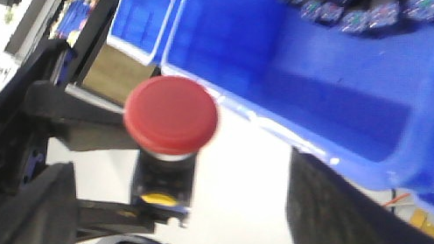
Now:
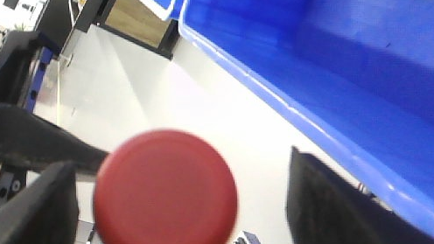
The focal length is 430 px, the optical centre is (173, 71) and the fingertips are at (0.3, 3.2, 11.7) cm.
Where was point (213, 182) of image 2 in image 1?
[203, 104]
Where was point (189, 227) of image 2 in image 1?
[188, 124]
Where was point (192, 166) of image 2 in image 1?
[189, 93]
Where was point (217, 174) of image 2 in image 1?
[206, 100]
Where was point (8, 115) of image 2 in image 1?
[47, 88]
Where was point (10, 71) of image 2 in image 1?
[42, 65]
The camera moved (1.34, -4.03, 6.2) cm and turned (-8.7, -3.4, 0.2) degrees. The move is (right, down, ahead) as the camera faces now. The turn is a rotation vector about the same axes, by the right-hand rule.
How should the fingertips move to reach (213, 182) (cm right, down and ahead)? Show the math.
Match in image 1: (203, 104)
Lens distortion: small
Corrected for the turn = (203, 104) rotated by (8.7, 3.4, -0.2) degrees = (229, 38)
Disparity in y = 38 - 182 = -144 px
Pixels from centre = 38 - 71 = -33 px
Depth = (focal length * move down - pixels from centre * move ahead) / disparity = (430 * (-4.03) - (-33) * 6.2) / (-144) = (-1732.9 - (-204.6)) / (-144) = -1528.3 / (-144) = 10.6 cm
Right of the camera = (x - centre x) * depth / focal length = (213 - 173) * 10.6 / 430 = 1.0 cm
Down from the camera = (y - centre y) * depth / focal length = (182 - 71) * 10.6 / 430 = 2.7 cm
Offset = (right, down, depth) - fingertips = (1.0, 2.7, 10.6) - (0.3, 3.2, 11.7) = (0.7, -0.5, -1.1) cm
Between the fingers? yes
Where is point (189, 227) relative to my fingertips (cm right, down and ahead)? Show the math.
Match in image 1: (188, 124)
Lens distortion: small
Corrected for the turn = (188, 124) rotated by (8.7, 3.4, -0.2) degrees = (214, 58)
Disparity in y = 58 - 227 = -169 px
Pixels from centre = 58 - 71 = -13 px
Depth = (focal length * move down - pixels from centre * move ahead) / disparity = (430 * (-4.03) - (-13) * 6.2) / (-169) = (-1732.9 - (-80.6)) / (-169) = -1652.3 / (-169) = 9.8 cm
Right of the camera = (x - centre x) * depth / focal length = (189 - 173) * 9.8 / 430 = 0.4 cm
Down from the camera = (y - centre y) * depth / focal length = (227 - 71) * 9.8 / 430 = 3.6 cm
Offset = (right, down, depth) - fingertips = (0.4, 3.6, 9.8) - (0.3, 3.2, 11.7) = (0.1, 0.4, -1.9) cm
Between the fingers? yes
